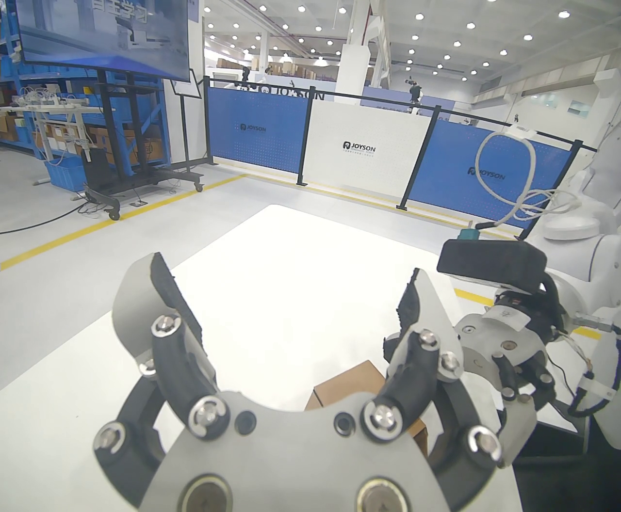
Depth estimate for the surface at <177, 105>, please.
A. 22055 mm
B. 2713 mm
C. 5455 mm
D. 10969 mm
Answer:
B. 2713 mm
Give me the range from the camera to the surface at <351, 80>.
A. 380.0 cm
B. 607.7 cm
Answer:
A. 380.0 cm
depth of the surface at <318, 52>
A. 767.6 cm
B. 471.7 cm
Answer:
B. 471.7 cm
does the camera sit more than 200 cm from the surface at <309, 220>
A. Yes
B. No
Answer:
B. No
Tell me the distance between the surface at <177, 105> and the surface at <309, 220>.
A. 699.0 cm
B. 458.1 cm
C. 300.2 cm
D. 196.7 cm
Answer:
C. 300.2 cm
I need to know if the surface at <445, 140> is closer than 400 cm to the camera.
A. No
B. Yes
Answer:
B. Yes
